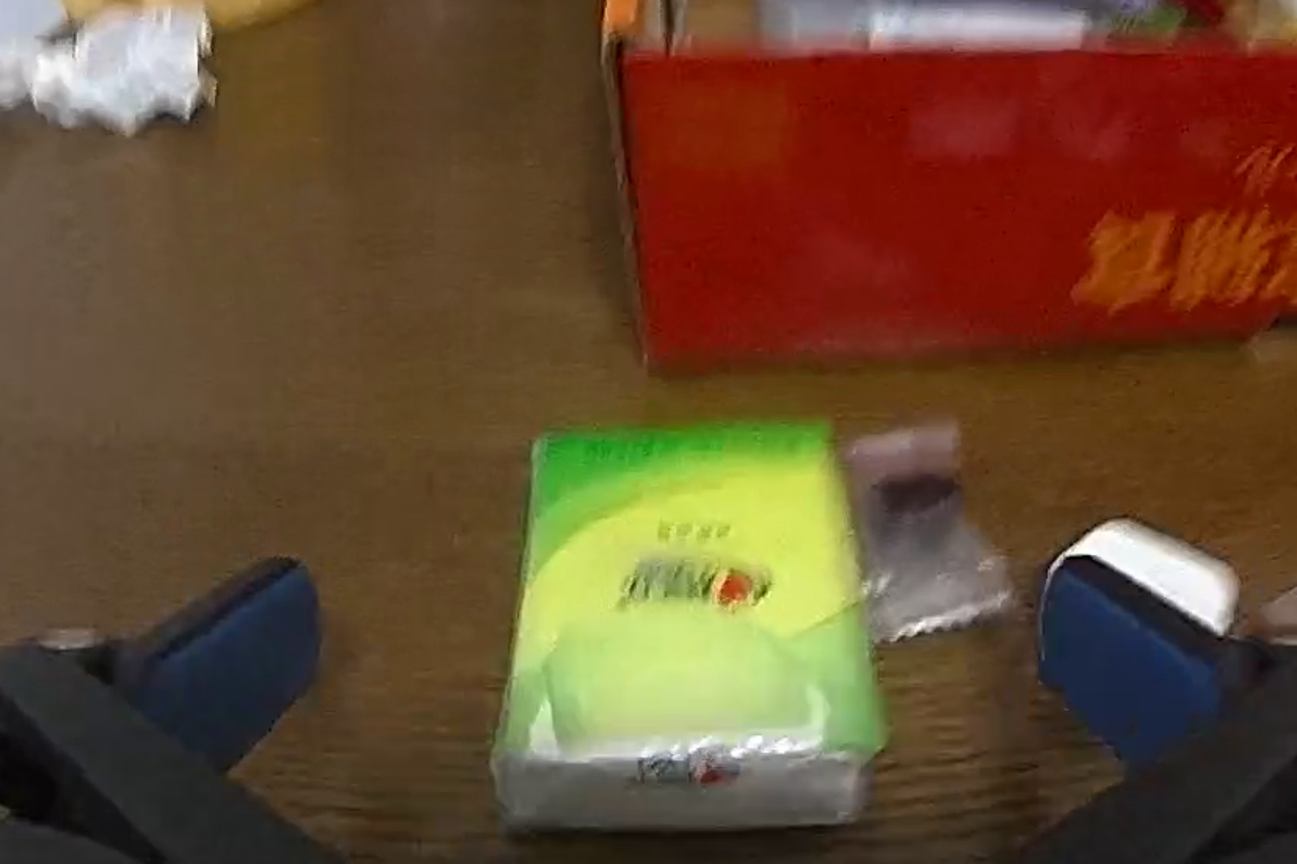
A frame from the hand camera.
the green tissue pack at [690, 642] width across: 4.8 cm
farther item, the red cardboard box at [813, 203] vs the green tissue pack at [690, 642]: The red cardboard box
